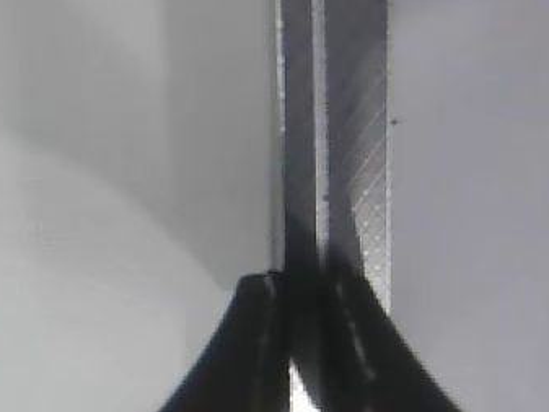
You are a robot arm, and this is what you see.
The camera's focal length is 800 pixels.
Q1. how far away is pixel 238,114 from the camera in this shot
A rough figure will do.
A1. About 0.12m.

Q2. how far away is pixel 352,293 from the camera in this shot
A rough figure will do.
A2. About 0.11m.

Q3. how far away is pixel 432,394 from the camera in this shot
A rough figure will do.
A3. About 0.09m.

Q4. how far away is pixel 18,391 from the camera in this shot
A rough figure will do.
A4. About 0.14m.

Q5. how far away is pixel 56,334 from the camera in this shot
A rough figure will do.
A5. About 0.14m.

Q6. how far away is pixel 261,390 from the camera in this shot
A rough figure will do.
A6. About 0.09m.

